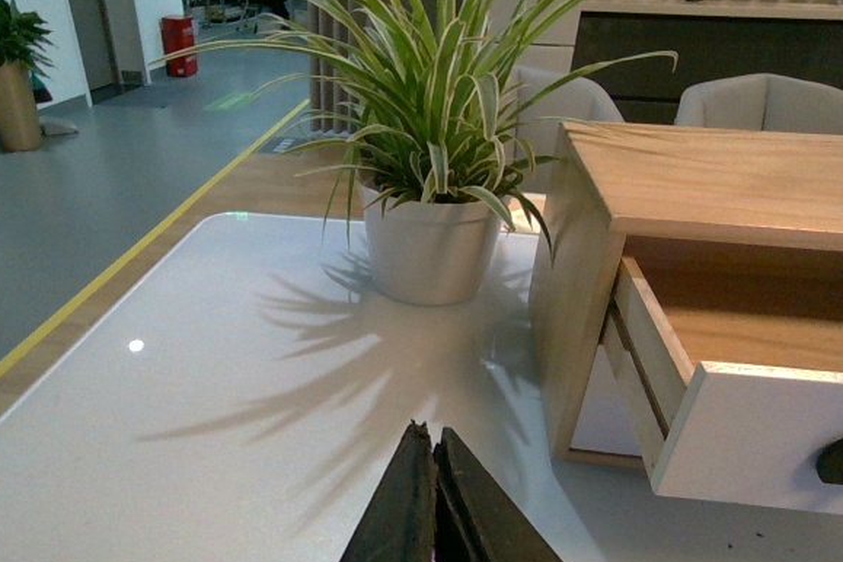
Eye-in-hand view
the drawer at pixel column 747, row 431 fingertip range = 22.1cm
